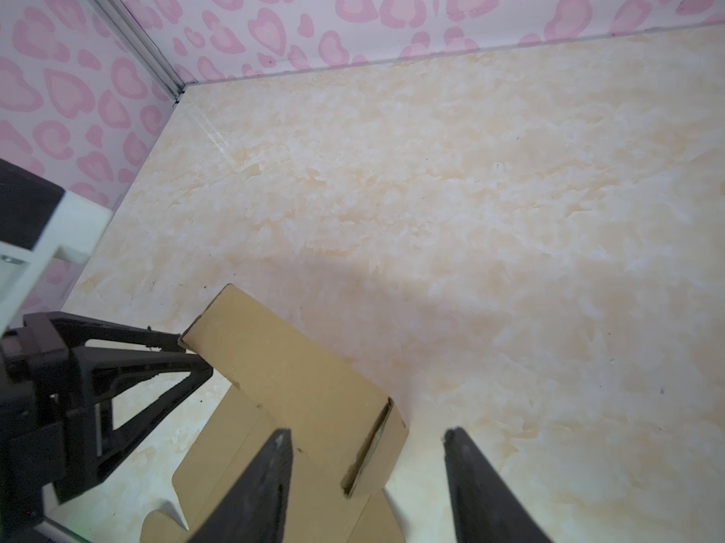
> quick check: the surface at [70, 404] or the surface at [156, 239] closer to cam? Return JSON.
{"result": "surface at [70, 404]"}
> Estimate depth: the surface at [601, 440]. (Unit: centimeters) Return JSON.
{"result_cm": 25.7}
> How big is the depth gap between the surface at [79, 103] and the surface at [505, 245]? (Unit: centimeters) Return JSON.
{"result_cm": 22.4}
